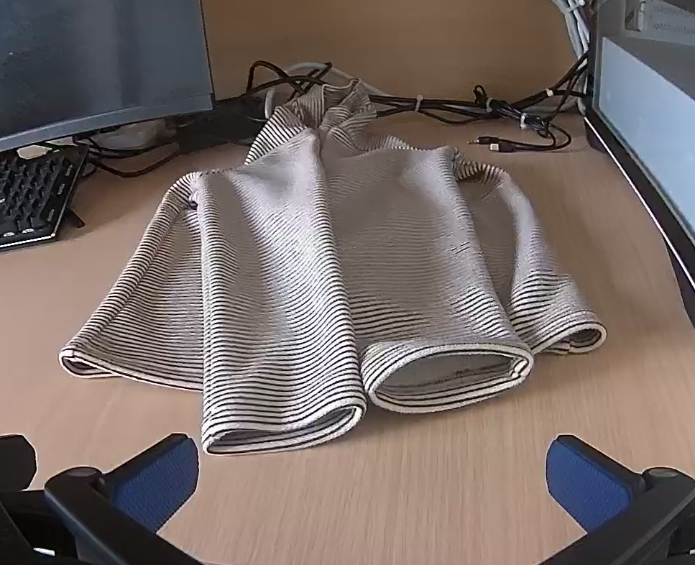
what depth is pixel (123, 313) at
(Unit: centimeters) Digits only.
36.1
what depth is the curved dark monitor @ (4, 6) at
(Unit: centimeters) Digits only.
44.0
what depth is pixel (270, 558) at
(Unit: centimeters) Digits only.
21.9
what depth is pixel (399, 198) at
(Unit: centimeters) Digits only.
42.6
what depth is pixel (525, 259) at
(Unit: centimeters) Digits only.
34.7
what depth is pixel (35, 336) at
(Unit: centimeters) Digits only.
37.8
